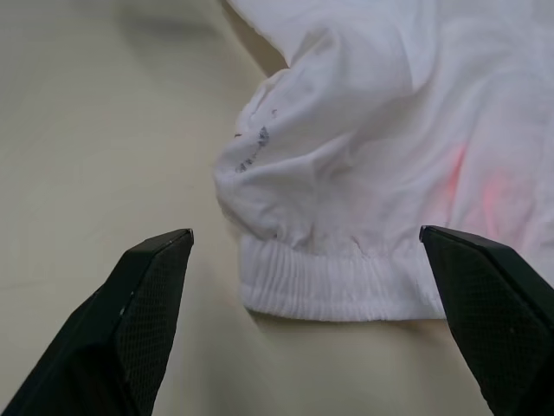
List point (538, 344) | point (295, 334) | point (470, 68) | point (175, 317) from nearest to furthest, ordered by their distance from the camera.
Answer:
point (538, 344) → point (175, 317) → point (295, 334) → point (470, 68)

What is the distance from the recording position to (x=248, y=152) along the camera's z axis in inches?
4.54

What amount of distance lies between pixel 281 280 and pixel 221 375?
34 millimetres

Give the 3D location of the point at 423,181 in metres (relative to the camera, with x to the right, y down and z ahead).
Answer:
(0.062, -0.012, 0.139)

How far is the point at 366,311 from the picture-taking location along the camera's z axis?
0.410 feet

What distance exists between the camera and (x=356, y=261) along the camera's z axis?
125mm

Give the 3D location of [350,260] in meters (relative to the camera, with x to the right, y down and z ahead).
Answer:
(0.028, 0.019, 0.125)

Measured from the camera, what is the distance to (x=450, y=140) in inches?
6.37

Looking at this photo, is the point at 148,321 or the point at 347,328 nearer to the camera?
the point at 148,321

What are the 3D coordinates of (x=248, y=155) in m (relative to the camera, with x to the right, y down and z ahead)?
(-0.009, -0.018, 0.115)

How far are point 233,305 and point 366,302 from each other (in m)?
0.049

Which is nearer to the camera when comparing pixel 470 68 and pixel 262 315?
pixel 262 315

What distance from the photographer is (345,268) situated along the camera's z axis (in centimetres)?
12.3

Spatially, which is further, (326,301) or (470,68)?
(470,68)

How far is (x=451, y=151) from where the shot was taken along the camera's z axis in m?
0.159

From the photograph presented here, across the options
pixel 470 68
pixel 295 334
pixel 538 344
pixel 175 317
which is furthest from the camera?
pixel 470 68

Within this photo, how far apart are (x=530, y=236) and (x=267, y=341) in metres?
0.112

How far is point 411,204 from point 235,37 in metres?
0.161

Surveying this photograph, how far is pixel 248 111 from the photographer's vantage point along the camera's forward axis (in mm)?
132

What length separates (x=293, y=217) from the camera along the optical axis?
118mm

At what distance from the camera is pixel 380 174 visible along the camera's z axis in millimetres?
141

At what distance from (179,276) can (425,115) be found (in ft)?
0.458
